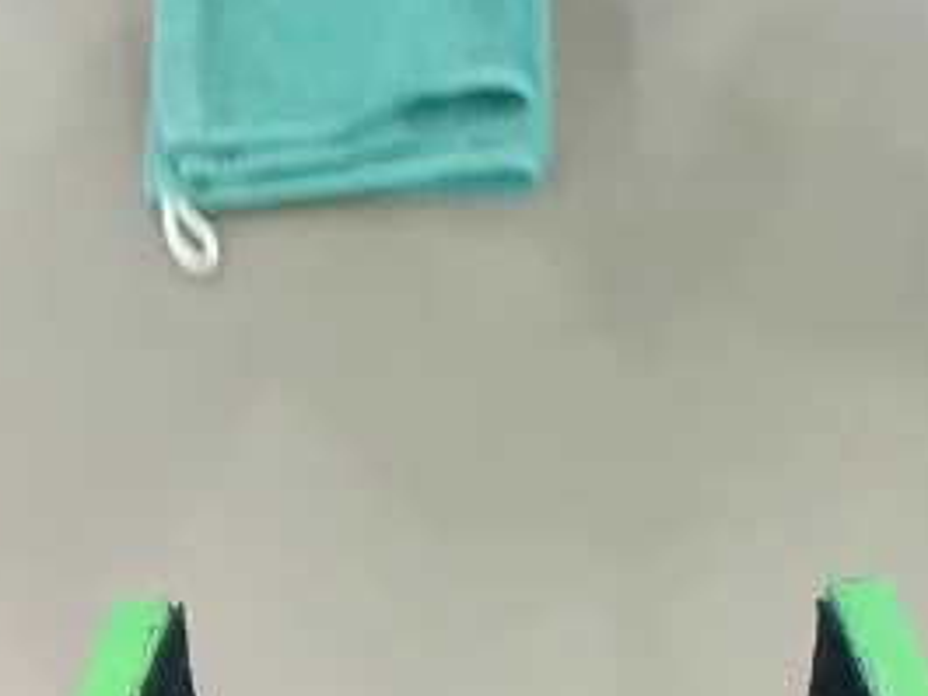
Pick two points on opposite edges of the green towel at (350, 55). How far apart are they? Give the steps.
Real size: about 16.6 cm
Edge pixels: (155, 55), (548, 55)
Size in pixels = 548 - 155 = 393 px
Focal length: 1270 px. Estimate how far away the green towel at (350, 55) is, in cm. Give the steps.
Depth = focal length * real size / size in pixels = 1270 * 16.6 / 393 = 53.6 cm
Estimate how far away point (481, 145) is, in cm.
51.0
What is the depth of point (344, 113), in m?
0.508
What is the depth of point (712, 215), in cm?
50.7
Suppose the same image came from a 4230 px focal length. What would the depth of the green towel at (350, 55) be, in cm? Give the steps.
Depth = focal length * real size / size in pixels = 4230 * 16.6 / 393 = 178.7 cm
